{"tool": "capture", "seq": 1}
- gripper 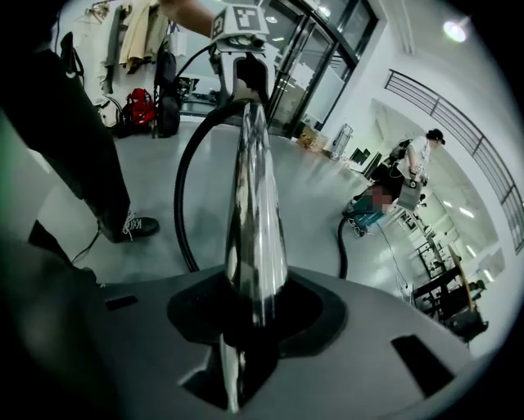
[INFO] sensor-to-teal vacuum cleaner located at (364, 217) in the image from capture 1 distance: 1.04 m
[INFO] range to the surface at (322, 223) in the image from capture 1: 0.97 m
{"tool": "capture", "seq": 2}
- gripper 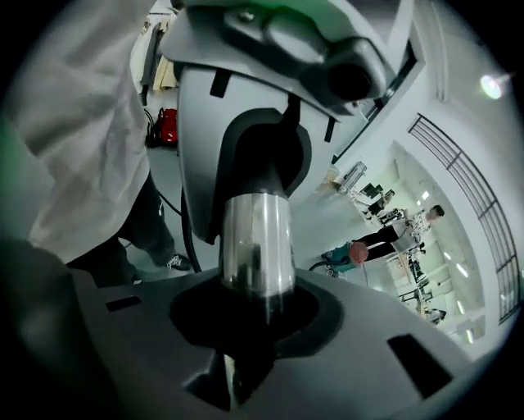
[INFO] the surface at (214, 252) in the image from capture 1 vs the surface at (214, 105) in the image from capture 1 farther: the surface at (214, 105) in the image from capture 1
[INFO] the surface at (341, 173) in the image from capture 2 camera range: 3.13 m
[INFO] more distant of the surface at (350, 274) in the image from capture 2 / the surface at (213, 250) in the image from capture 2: the surface at (350, 274) in the image from capture 2
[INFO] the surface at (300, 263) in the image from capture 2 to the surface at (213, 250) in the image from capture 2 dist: 0.88 m
